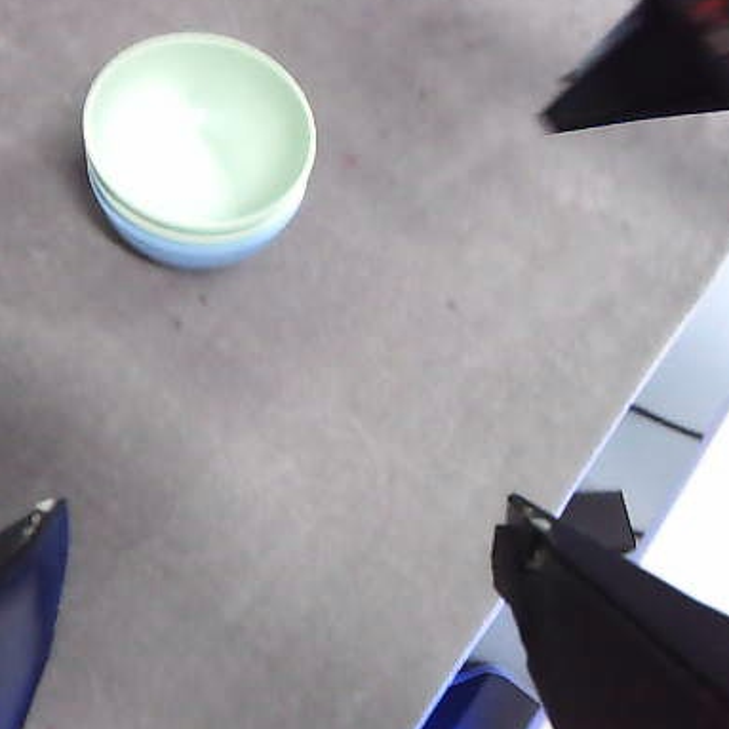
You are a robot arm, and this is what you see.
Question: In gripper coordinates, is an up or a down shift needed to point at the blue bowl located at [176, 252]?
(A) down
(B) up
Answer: A

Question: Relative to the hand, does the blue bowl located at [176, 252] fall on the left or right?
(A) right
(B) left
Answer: B

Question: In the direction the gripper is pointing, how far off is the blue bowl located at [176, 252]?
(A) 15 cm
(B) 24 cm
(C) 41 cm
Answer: C

